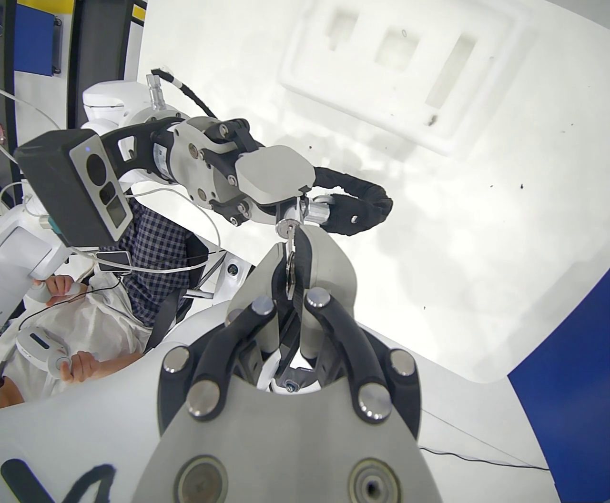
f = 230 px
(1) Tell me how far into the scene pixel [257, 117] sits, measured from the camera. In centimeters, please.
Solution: 44.1 centimeters
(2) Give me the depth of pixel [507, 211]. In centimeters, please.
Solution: 34.4 centimeters
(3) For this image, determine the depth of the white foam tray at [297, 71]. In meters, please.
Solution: 0.362 meters
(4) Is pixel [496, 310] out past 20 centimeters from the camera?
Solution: Yes
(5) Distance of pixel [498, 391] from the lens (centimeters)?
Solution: 101.6 centimeters
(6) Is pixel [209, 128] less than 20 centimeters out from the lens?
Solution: Yes
